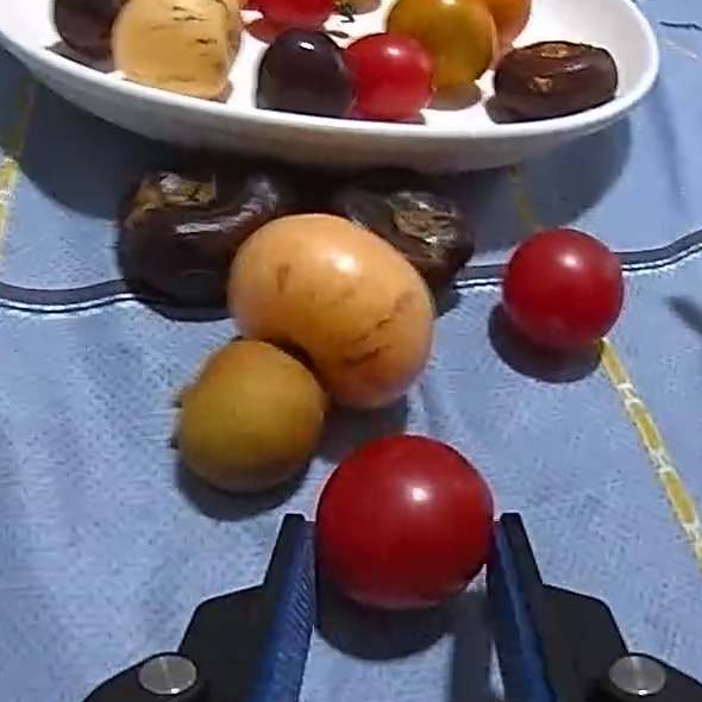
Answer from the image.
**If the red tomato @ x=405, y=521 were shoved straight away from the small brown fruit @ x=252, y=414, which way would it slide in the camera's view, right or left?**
Right

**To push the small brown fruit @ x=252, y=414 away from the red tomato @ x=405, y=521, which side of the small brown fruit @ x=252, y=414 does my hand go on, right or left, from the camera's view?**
Right

